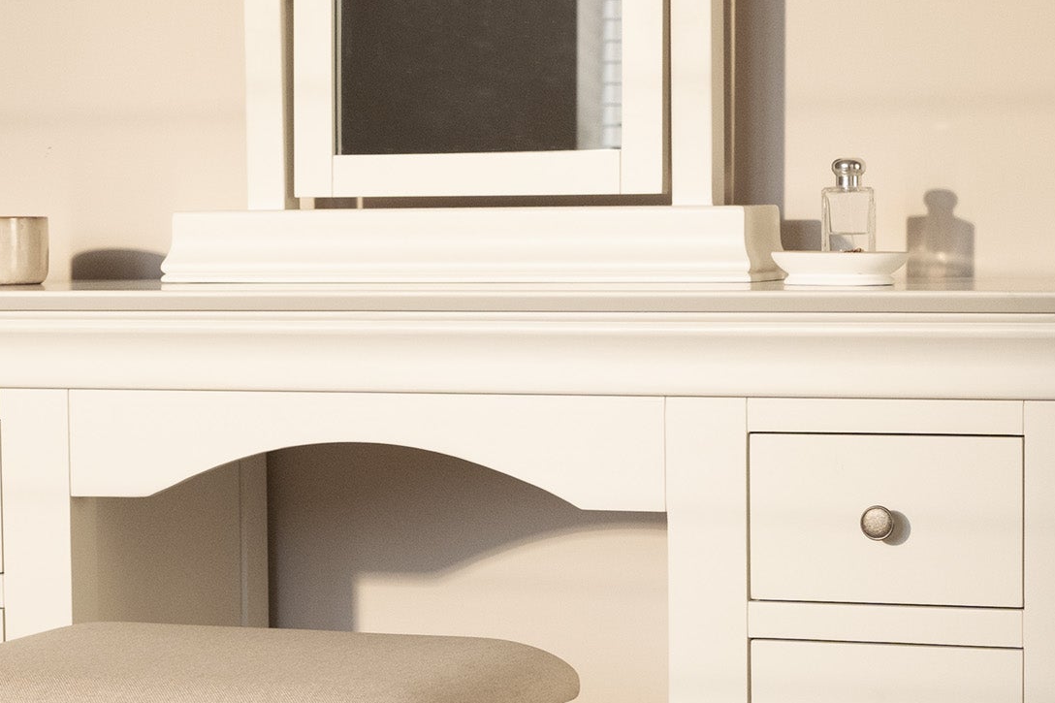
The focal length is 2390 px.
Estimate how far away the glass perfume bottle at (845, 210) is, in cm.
232.8
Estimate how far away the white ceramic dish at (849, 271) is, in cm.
214.6
